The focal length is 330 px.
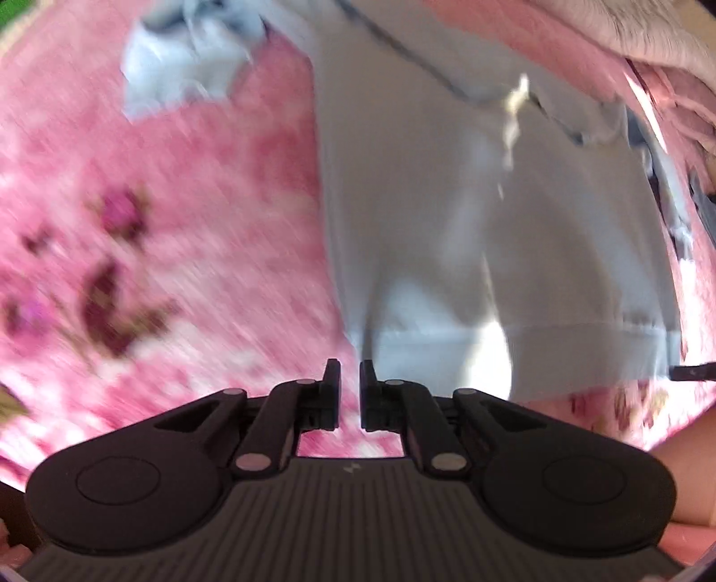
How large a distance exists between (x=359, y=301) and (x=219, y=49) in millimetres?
237

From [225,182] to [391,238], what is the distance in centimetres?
11.4

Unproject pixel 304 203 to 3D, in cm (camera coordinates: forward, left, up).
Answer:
(21.2, 2.9, 5.7)

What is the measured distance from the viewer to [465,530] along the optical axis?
0.044 metres

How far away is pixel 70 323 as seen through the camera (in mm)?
150

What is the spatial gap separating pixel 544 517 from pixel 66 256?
25.3cm

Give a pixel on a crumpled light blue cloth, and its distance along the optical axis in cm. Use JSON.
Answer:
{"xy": [178, 67], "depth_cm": 20.6}

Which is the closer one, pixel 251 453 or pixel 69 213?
pixel 251 453

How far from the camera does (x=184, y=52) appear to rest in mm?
203

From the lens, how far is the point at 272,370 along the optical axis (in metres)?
0.178

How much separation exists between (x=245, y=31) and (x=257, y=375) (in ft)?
0.926

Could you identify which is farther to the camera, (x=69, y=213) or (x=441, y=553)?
(x=69, y=213)

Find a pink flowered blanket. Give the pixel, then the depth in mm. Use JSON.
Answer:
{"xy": [178, 201], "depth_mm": 192}

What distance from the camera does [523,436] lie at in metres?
0.067

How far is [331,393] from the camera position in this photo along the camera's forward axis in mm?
105

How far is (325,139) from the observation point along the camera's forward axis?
0.748 feet

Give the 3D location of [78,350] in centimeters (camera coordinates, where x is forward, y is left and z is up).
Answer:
(14.8, 16.0, -3.5)

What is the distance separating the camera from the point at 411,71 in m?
0.256

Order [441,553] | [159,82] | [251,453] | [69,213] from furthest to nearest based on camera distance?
[159,82] → [69,213] → [251,453] → [441,553]
